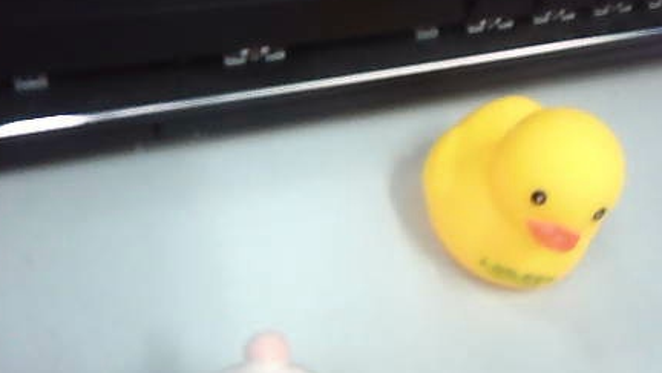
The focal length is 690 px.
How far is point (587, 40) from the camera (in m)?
0.209
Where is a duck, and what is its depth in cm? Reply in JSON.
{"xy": [523, 180], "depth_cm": 15.0}
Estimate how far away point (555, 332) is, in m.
0.170
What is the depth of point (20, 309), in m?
0.138
